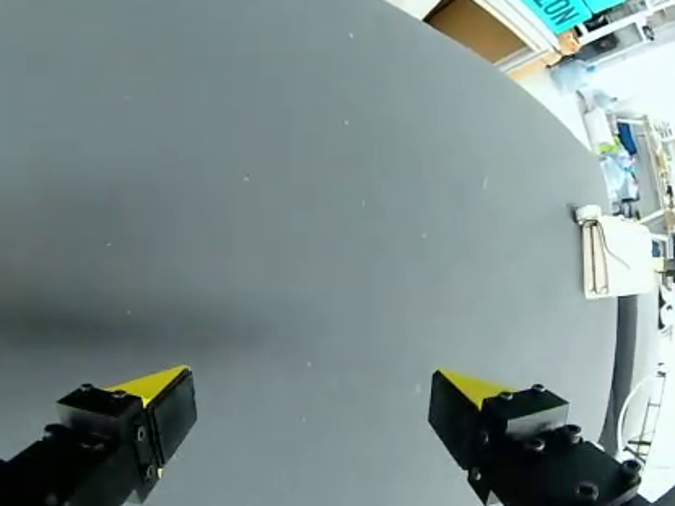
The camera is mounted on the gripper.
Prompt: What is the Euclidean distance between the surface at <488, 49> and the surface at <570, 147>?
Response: 62.2 centimeters

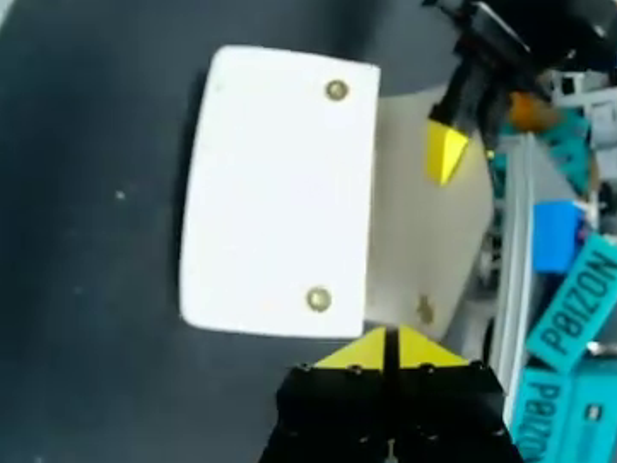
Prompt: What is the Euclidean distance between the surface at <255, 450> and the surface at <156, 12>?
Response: 40.3 centimeters

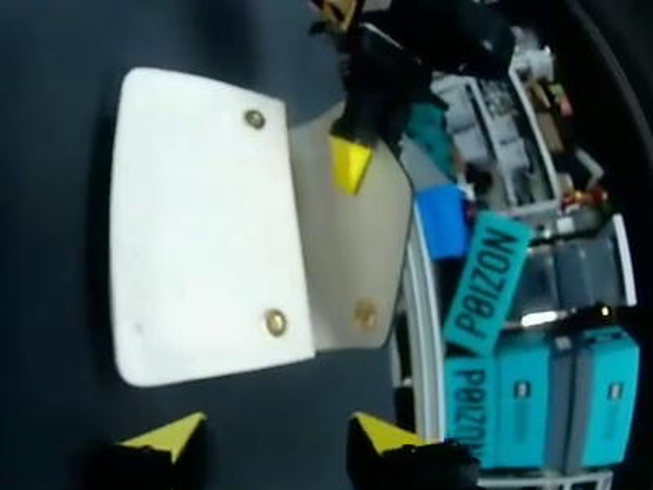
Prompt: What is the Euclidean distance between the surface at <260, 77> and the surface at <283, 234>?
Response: 27.3 centimeters

